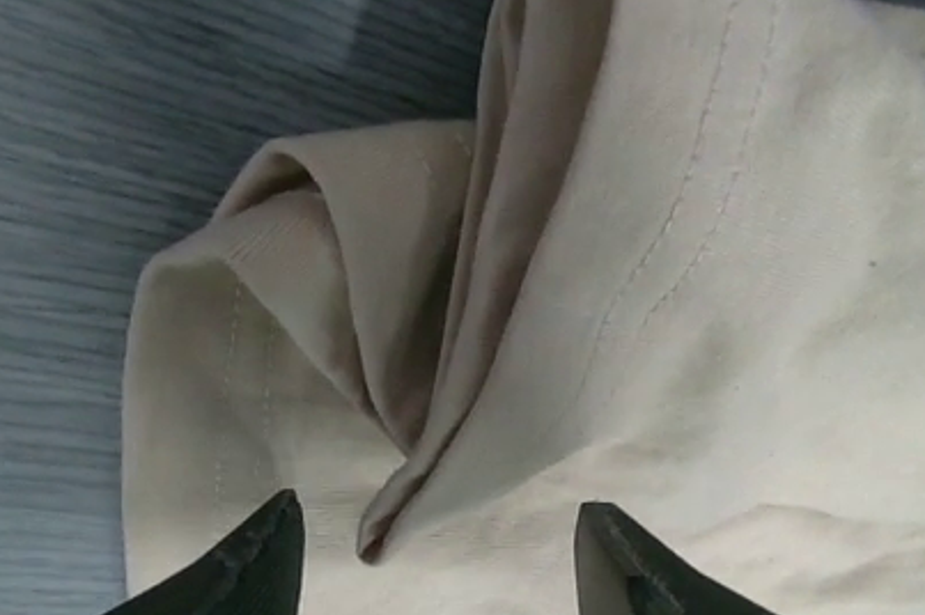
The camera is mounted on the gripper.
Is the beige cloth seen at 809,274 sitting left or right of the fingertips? Right.
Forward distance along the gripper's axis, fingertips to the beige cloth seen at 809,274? 17 millimetres.
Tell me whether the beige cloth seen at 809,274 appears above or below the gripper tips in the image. Above.
